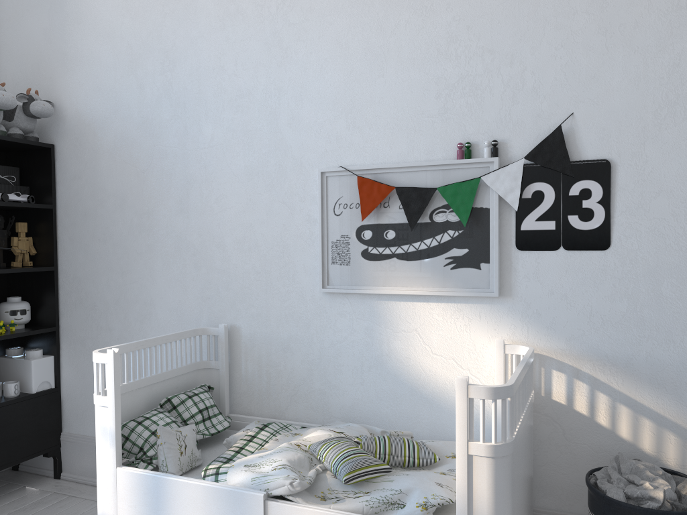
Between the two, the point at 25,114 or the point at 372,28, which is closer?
the point at 372,28

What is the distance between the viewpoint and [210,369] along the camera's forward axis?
258 cm

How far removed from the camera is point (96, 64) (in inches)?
111

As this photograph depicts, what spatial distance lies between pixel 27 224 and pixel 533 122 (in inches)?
97.1

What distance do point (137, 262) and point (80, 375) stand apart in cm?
67

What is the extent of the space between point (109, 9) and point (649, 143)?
7.87 feet

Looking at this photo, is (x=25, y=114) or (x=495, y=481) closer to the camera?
(x=495, y=481)

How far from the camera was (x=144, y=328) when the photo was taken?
2.77m

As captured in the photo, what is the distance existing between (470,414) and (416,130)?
114cm

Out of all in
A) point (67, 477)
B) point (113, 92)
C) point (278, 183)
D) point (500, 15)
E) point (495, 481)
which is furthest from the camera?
point (67, 477)

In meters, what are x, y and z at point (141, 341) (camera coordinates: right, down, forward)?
(-0.76, 0.30, 2.25)

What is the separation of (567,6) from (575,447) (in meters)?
1.50

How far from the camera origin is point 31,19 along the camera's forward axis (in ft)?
9.81

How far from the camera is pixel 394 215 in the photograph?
2251 mm

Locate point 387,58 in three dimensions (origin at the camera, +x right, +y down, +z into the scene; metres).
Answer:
(0.17, -0.78, 2.26)

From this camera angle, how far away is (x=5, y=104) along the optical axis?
2.63 m

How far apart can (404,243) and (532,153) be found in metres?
0.55

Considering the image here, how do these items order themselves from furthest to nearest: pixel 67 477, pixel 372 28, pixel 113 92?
1. pixel 67 477
2. pixel 113 92
3. pixel 372 28

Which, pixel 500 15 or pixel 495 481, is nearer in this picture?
pixel 495 481

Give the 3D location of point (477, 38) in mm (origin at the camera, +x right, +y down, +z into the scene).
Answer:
(479, -801, 2128)

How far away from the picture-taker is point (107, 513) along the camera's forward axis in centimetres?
200

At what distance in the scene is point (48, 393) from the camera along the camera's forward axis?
9.59 feet

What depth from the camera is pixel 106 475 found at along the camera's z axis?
200 cm
